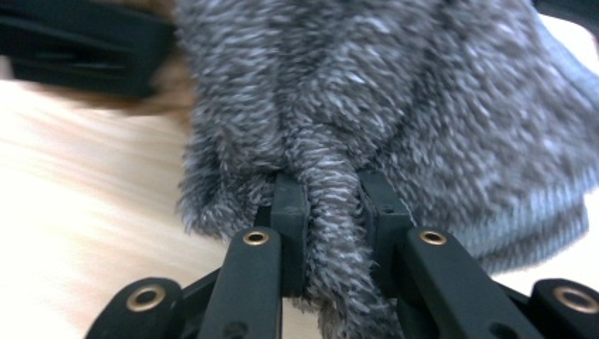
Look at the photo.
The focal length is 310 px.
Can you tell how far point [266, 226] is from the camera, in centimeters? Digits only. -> 8.1
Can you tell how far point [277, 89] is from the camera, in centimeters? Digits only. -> 8.4
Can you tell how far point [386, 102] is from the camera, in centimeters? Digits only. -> 8.5
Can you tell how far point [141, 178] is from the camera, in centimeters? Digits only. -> 21.2
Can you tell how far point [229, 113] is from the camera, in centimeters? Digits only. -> 8.3
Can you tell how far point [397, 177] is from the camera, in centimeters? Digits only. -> 9.4
